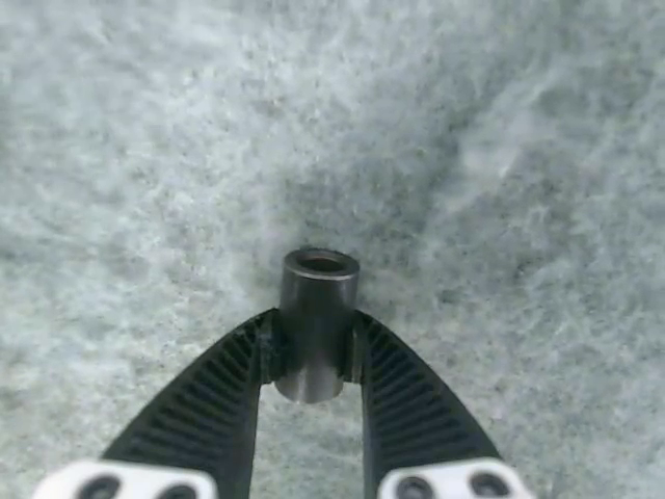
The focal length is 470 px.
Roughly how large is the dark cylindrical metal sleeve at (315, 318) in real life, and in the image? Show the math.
Actual size ≈ 3.9 cm
Endpoints: (307, 403), (323, 249)
Apparent size = √((323 - 307)² + (403 - 249)²) = 155 px
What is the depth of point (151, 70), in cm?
11.1
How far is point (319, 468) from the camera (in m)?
0.146
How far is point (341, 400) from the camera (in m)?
0.138
